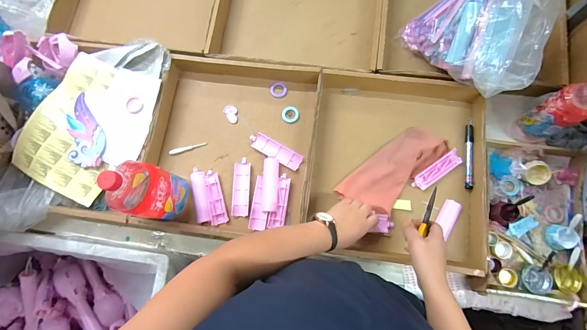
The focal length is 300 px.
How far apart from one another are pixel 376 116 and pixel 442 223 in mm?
267

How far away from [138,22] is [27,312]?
84.7 centimetres

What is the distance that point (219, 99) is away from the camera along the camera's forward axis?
70.0cm

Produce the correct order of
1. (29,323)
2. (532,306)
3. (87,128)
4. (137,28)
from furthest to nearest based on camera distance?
(29,323), (137,28), (87,128), (532,306)

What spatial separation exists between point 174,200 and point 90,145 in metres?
0.245

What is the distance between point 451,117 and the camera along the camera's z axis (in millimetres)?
663

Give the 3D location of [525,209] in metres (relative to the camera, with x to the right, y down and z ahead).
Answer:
(0.467, 0.089, 0.611)

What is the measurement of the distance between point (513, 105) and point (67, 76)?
3.218 ft

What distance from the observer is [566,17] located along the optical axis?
24.65 inches

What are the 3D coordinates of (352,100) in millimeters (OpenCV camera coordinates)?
(135, -146, 691)

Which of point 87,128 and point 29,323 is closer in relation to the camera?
point 87,128

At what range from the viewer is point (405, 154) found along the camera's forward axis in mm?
628

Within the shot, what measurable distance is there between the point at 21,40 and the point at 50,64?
7.0 cm

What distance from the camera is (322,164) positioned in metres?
0.667

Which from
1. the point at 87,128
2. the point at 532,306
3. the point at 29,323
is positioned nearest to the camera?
the point at 532,306

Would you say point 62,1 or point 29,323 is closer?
point 62,1

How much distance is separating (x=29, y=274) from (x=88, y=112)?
19.76 inches

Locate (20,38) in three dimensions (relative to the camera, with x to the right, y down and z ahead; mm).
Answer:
(-608, -281, 676)

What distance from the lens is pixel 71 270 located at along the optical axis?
872 mm

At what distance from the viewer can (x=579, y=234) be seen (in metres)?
0.566

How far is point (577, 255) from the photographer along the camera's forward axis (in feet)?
1.816

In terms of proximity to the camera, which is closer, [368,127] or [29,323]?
[368,127]

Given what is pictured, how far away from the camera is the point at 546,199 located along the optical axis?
0.610 m
